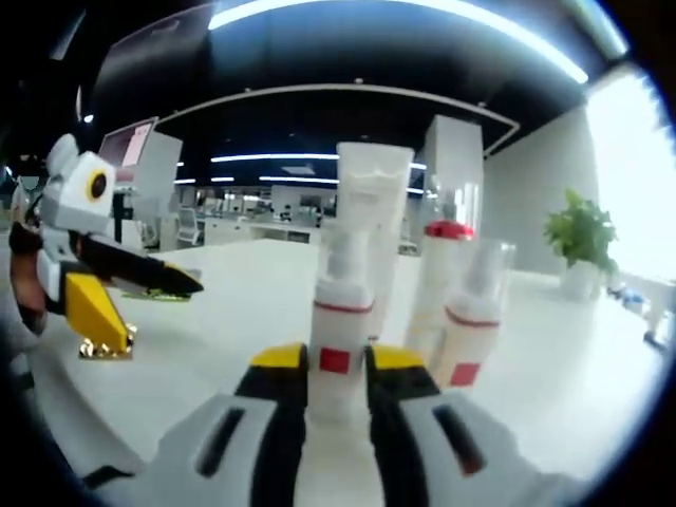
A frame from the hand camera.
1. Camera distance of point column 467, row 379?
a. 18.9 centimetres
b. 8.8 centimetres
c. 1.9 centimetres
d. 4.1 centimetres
b
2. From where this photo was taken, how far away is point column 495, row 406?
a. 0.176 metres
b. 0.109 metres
b
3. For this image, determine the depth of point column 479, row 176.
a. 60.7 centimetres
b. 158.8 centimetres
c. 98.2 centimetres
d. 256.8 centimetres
d
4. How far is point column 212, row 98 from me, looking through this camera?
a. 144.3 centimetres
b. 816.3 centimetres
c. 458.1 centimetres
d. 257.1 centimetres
d
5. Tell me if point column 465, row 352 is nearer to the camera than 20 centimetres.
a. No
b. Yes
b
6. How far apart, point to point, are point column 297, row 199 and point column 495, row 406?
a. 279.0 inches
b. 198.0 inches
b
